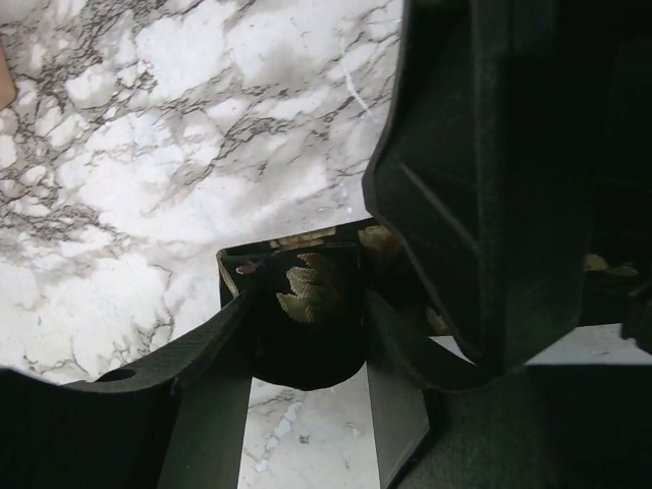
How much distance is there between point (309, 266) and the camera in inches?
5.50

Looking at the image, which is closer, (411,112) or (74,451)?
(74,451)

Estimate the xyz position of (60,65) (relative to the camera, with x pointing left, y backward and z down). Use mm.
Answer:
(161, -236, -110)

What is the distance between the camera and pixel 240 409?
118 millimetres

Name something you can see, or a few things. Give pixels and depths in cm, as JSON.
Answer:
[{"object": "roll", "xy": [306, 337], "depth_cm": 13.7}]

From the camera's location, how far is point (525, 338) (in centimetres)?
6.8

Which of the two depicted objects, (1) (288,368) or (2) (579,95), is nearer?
(2) (579,95)

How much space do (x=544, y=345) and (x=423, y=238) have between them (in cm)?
4.0

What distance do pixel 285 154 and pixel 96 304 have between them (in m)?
0.163

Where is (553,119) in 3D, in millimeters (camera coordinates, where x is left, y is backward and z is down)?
(-29, -50, -17)

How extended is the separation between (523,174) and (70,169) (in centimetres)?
27.0

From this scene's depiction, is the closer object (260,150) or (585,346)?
(585,346)

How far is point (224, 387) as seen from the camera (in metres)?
0.099

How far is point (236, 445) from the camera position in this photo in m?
0.113

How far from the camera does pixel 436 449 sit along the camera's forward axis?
0.195 ft

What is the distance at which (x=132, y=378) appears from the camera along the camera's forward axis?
7.1cm

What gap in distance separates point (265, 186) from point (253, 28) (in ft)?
0.246

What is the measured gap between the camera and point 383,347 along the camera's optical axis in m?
0.100
